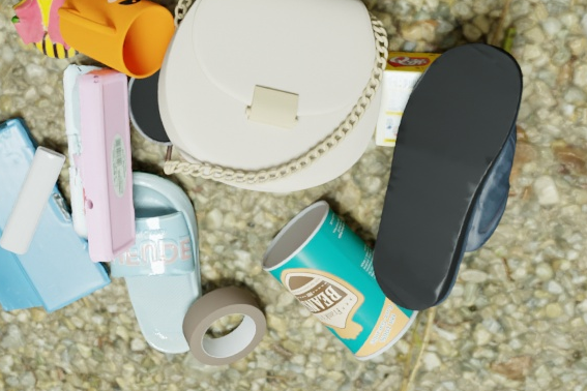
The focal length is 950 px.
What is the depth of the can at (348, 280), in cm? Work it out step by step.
Edge pixels: (284, 225), (399, 339)
Real span: about 17.6 cm
Span in the image = sqrt((399 - 284)^2 + (339 - 225)^2) = 162 px
Distance = focal length * real span / span in the image = 950 * 17.6 / 162 = 103.2 cm
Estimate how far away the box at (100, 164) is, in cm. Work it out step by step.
Edge pixels: (95, 68), (105, 262)
Real span: about 21.0 cm
Span in the image = sqrt((105 - 95)^2 + (262 - 68)^2) = 194 px
Distance = focal length * real span / span in the image = 950 * 21.0 / 194 = 102.8 cm
